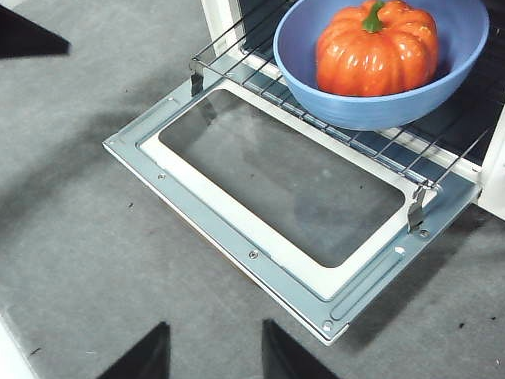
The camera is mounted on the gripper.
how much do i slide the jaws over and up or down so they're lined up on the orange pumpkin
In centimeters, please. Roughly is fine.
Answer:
11 cm to the right and 7 cm up
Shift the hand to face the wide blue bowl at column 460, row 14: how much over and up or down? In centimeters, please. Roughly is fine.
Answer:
16 cm to the right and 10 cm up
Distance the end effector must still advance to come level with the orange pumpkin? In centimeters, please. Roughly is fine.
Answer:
approximately 21 cm
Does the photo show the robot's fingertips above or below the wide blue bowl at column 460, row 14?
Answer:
below
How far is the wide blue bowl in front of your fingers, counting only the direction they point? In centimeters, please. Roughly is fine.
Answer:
approximately 23 cm
